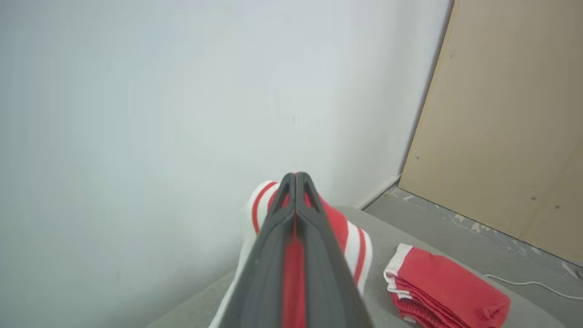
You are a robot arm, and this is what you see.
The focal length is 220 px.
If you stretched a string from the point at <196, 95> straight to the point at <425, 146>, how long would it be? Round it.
109 centimetres.

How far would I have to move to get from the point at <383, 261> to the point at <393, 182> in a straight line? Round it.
88 centimetres.

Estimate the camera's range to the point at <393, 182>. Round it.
118 centimetres.

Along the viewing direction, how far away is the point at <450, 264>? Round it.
38 centimetres.

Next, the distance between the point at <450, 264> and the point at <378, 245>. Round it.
12 centimetres.

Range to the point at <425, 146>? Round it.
108 centimetres.

